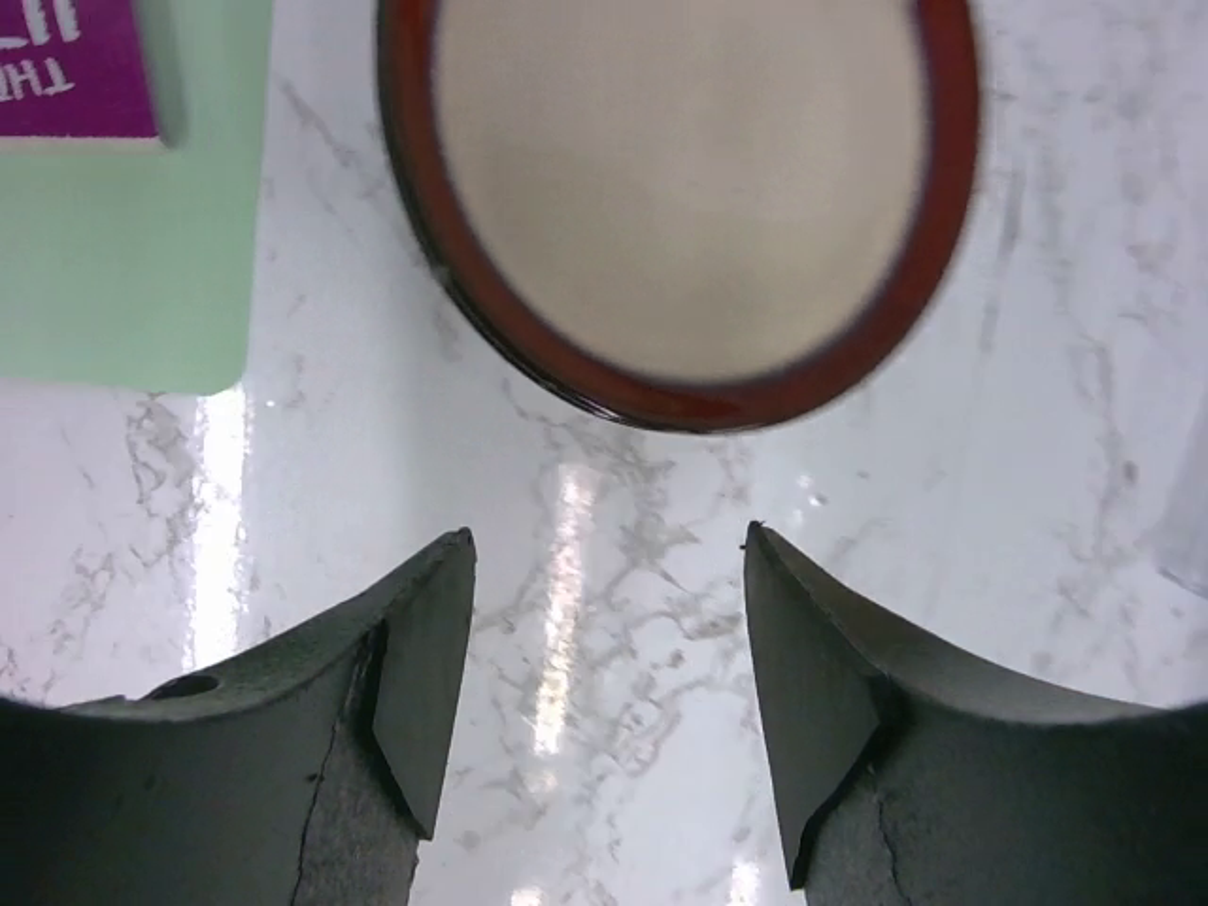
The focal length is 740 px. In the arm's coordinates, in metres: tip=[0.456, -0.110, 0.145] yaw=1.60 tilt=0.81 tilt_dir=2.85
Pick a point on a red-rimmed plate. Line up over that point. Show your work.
Red-rimmed plate: at (689, 206)
Going straight down, the gripper lands at: (500, 465)
Offset right in the image ≈ 0.060 m
Offset up in the image ≈ 0.089 m
Image right, in the arm's axes = (cos(yaw), sin(yaw)) = (cos(1.60), sin(1.60)) = (-0.029, 1.000)
Image up, in the arm's axes = (-sin(yaw), cos(yaw)) = (-1.000, -0.029)
Move = offset right × image right + offset up × image up = 0.060 × (-0.029, 1.000) + 0.089 × (-1.000, -0.029) = (-0.091, 0.057) m
New position = tip + move = (0.456, -0.110) + (-0.091, 0.057) = (0.365, -0.053) m
Length of the move = √((-0.091)² + 0.057²) = 0.107 m
Lined up before the move (within 0.02 m)? 0.107 ≥ 0.02, so no
